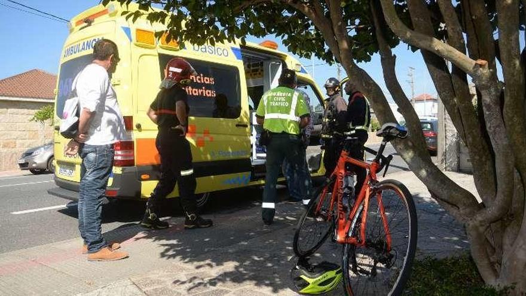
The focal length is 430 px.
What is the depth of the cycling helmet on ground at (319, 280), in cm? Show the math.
Endpoints: (291, 276), (342, 274)
Actual size ≈ 36.3 cm
Size in the image = sqrt((342 - 291)^2 + (276 - 274)^2) = 51 px
Distance from the camera = focal length * actual size / size in the image = 430 * 36.3 / 51 = 306.1 cm
